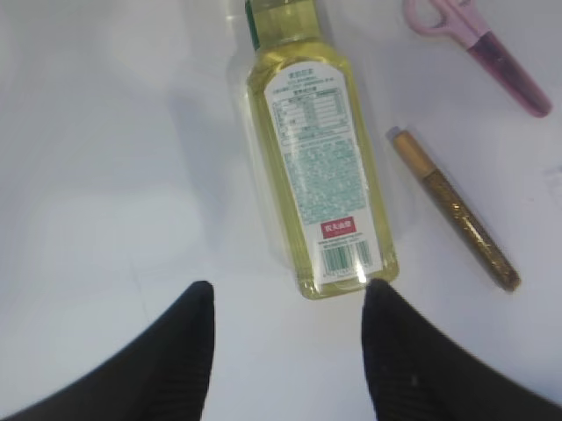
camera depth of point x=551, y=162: 11.8 inches
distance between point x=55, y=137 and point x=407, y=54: 9.4 inches
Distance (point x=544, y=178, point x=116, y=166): 11.5 inches
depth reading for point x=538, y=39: 11.7 inches
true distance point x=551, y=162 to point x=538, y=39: 3.3 inches
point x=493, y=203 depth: 11.8 inches
